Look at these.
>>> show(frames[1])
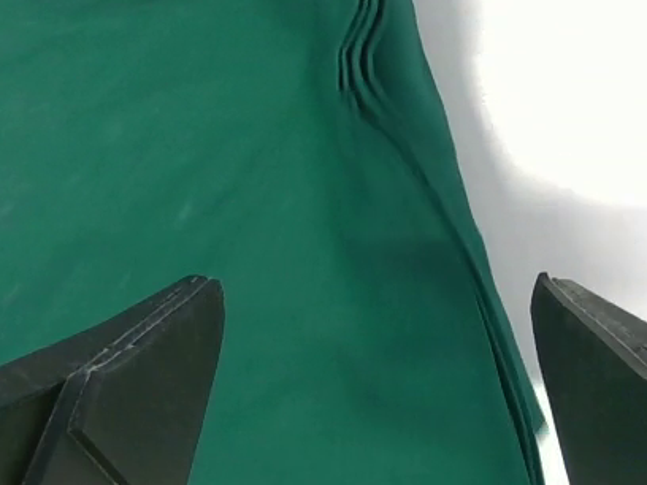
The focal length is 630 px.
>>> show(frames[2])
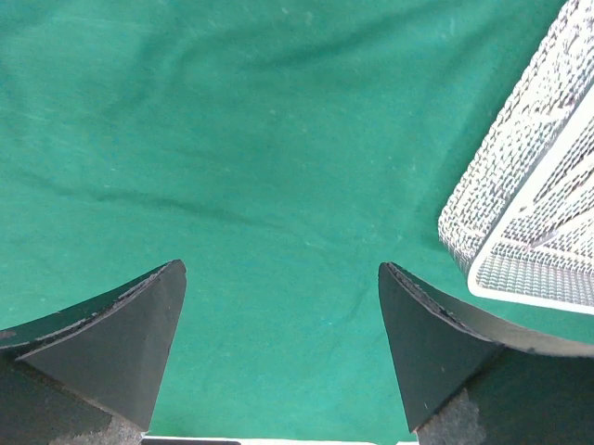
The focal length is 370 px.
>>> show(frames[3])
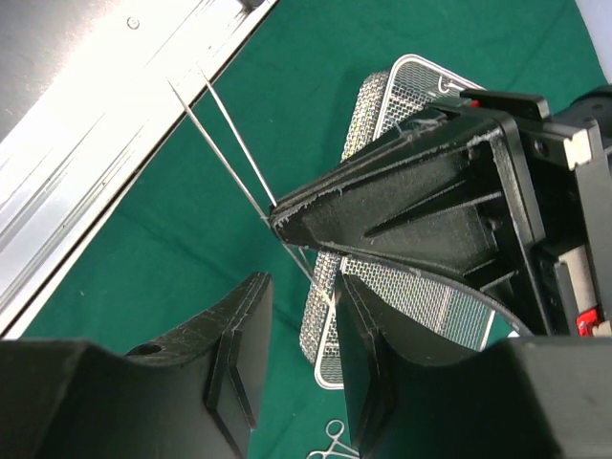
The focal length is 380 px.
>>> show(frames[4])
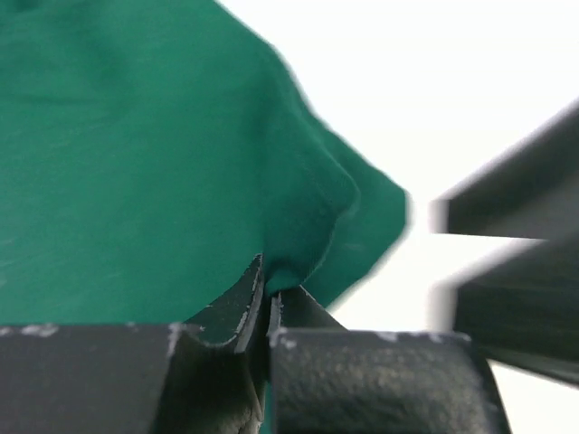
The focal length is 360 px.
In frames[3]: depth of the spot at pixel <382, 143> Around 5.9 inches.
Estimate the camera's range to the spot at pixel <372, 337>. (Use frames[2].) Approximately 15.1 inches.
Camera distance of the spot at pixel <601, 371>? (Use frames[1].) It's roughly 4.0 inches from the lens.
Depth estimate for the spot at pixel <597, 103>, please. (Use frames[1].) Estimated at 8.9 inches.
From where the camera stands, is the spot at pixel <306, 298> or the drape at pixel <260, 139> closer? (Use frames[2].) The drape at pixel <260, 139>, by the look of it.
